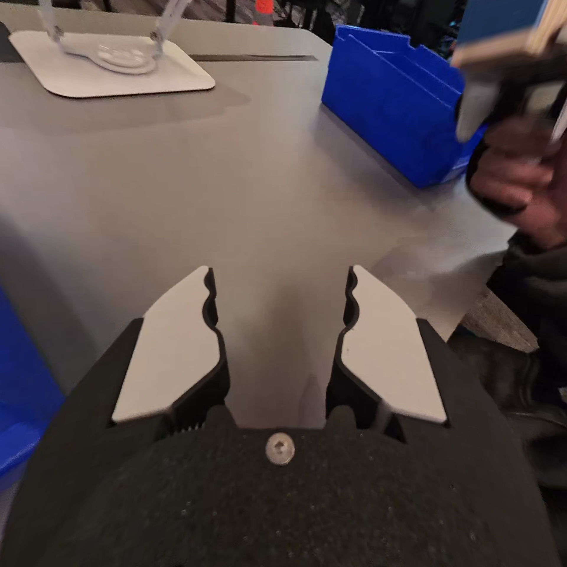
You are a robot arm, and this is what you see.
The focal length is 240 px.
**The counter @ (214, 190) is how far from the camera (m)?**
0.271 meters

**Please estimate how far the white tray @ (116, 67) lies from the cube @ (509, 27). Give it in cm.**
44.0 centimeters

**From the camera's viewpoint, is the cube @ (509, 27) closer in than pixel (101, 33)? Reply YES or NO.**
YES

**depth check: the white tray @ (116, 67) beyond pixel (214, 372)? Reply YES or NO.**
YES

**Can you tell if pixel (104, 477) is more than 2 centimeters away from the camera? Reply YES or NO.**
YES

